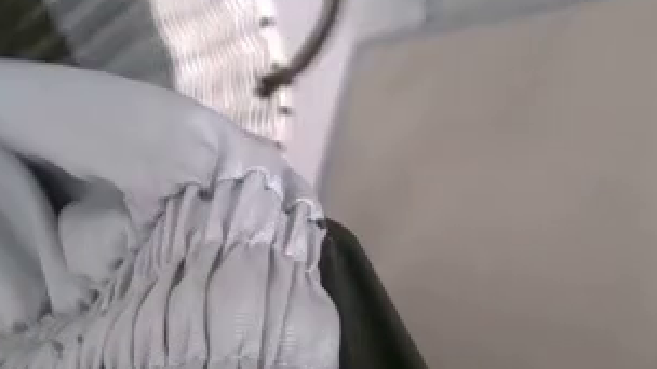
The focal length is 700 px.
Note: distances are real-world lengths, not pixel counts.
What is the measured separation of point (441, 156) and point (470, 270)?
206 millimetres

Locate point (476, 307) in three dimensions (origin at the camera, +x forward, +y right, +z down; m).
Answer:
(0.962, 0.195, 0.167)

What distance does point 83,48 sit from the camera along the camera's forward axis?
656 millimetres

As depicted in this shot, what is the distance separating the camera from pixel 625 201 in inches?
36.20

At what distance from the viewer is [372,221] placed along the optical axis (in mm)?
1131

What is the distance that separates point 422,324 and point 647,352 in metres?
0.28

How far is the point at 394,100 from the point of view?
123.6cm

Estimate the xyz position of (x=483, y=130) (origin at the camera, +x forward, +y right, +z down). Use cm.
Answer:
(110.0, 22.5, -7.8)

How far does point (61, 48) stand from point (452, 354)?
2.046 ft

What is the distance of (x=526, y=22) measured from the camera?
116.1 centimetres

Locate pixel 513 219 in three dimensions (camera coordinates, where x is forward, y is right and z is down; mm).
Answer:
(996, 247, 49)

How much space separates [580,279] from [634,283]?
0.201 feet

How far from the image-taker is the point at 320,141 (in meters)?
1.26

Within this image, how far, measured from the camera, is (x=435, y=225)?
106.2 centimetres

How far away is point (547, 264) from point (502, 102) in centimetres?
28.2

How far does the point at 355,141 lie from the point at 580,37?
1.228 ft

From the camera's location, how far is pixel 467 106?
1139 millimetres

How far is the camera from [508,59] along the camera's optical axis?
114.3cm
